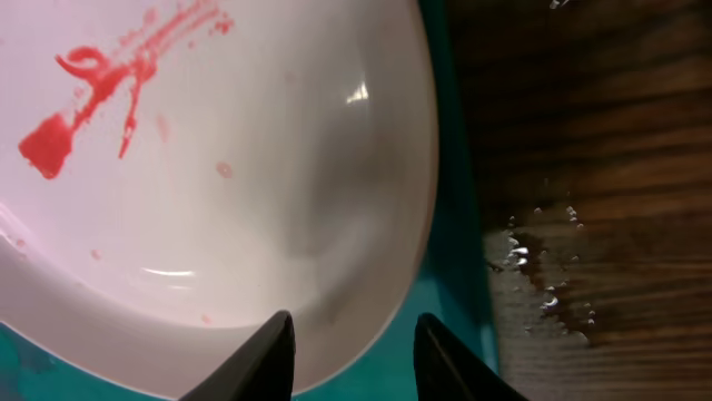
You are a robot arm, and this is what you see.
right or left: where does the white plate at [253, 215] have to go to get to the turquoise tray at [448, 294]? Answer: Right
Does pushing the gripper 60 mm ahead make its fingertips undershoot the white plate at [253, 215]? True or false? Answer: False
